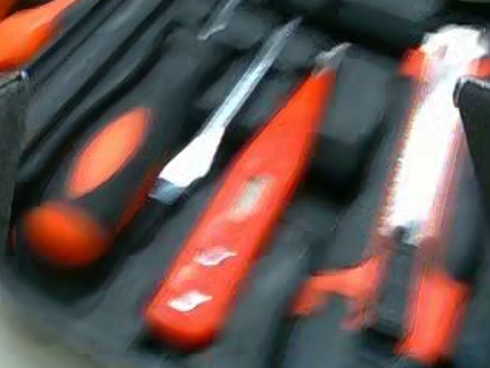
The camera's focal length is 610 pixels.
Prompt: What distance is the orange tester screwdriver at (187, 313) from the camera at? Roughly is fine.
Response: approx. 15 cm

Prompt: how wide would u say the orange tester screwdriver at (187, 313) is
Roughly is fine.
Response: approx. 2 cm

